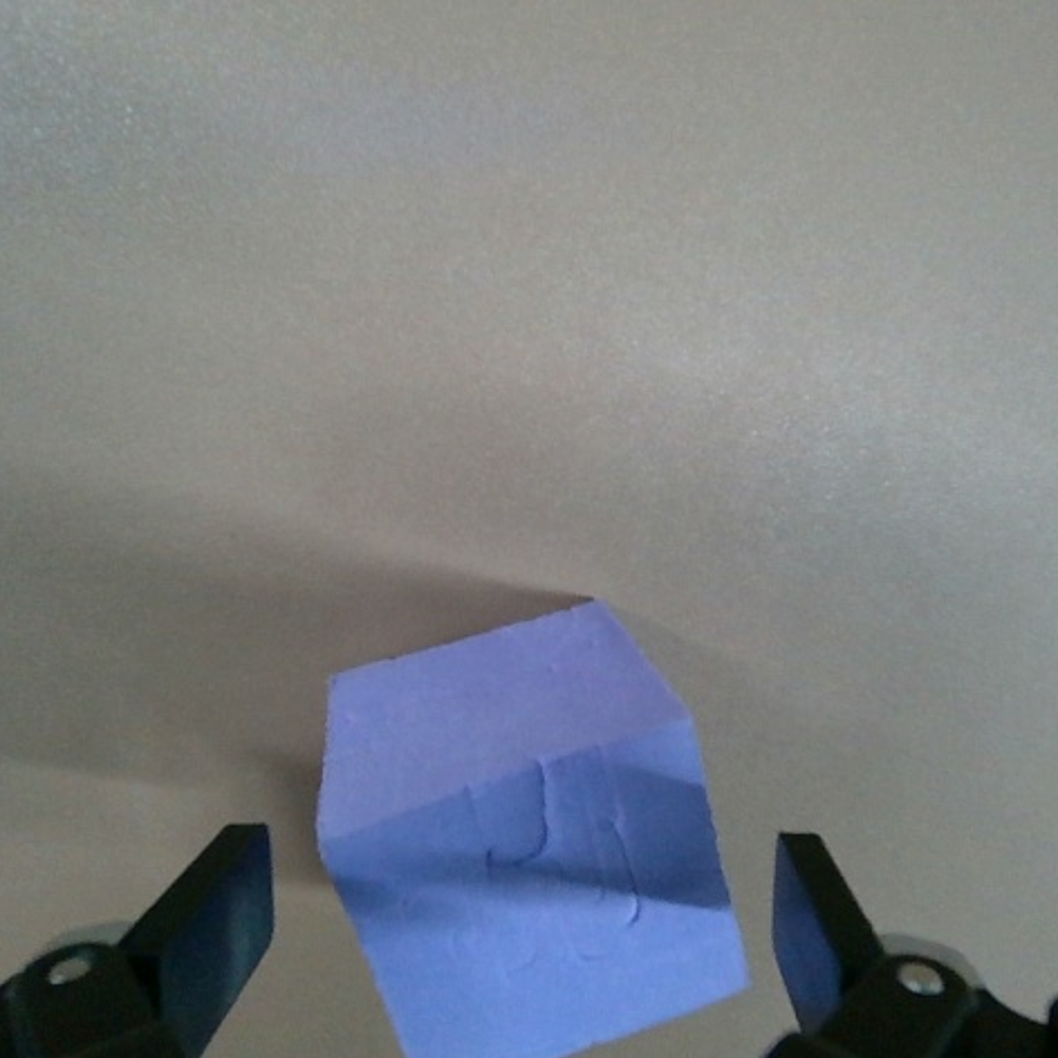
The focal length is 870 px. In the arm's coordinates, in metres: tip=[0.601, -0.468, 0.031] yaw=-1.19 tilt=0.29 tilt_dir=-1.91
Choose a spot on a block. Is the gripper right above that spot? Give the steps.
Block: at (518, 834)
Where the gripper would land: (524, 876)
Error right in the picture ≈ -0.004 m
Error up in the picture ≈ 0.025 m
Picture right, in the arm's axes = (cos(yaw), sin(yaw)) = (cos(-1.19), sin(-1.19)) = (0.372, -0.928)
Picture up, in the arm's axes = (-sin(yaw), cos(yaw)) = (0.928, 0.372)
Move = error right × picture right + error up × picture up = -0.004 × (0.372, -0.928) + 0.025 × (0.928, 0.372) = (0.022, 0.013) m
New position = tip + move = (0.601, -0.468) + (0.022, 0.013) = (0.623, -0.455) m
Distance to move = √(0.022² + 0.013²) = 0.026 m
Lined up (within 0.02 m)? 0.026 ≥ 0.02, so no
